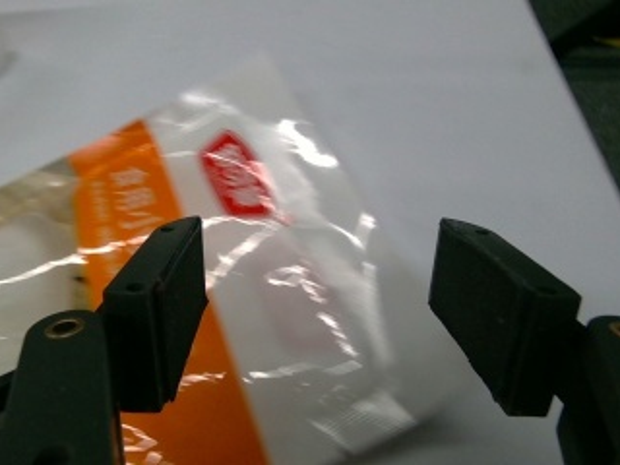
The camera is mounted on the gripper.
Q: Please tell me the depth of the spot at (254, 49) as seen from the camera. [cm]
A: Maybe 23.7 centimetres.
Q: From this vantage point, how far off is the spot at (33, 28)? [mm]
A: Somewhere near 273 millimetres.
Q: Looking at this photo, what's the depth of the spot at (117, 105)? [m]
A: It's roughly 0.219 metres from the lens.
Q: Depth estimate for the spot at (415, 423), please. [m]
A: I'd estimate 0.129 metres.
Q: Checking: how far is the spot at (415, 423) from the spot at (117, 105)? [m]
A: It's about 0.205 metres.
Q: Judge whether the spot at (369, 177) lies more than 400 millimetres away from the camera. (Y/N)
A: N
